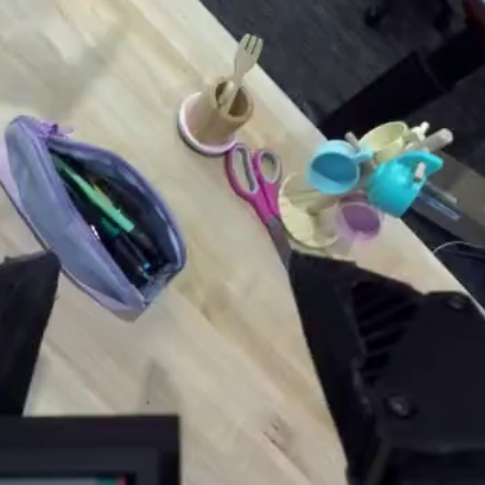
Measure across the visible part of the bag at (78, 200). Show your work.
True size ≈ 20.7 cm
Endpoints: (6, 128), (163, 284)
Size in pixels = √((163 − 6)² + (284 − 128)²) = 221 px
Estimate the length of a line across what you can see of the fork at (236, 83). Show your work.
True size ≈ 8.9 cm
Endpoints: (226, 114), (254, 35)
Size in pixels = √((254 − 226)² + (114 − 35)²) = 84 px
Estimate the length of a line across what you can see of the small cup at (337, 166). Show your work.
True size ≈ 6.0 cm
Endpoints: (324, 192), (349, 143)
Size in pixels = √((349 − 324)² + (192 − 143)²) = 55 px
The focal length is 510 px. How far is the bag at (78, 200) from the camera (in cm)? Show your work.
Depth = focal length × true size / size in pixels = 510 × 20.7 / 221 = 47.8 cm
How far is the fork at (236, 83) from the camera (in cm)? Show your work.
Depth = focal length × true size / size in pixels = 510 × 8.9 / 84 = 54.0 cm
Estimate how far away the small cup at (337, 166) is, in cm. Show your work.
Depth = focal length × true size / size in pixels = 510 × 6.0 / 55 = 55.6 cm
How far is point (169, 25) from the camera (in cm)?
65.3
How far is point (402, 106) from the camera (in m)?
1.484
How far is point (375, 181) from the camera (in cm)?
49.1
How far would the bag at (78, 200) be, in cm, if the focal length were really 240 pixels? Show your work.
Depth = focal length × true size / size in pixels = 240 × 20.7 / 221 = 22.5 cm
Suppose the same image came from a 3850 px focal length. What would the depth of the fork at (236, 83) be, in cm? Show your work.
Depth = focal length × true size / size in pixels = 3850 × 8.9 / 84 = 407.9 cm
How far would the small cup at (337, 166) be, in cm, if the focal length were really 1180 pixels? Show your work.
Depth = focal length × true size / size in pixels = 1180 × 6.0 / 55 = 128.7 cm
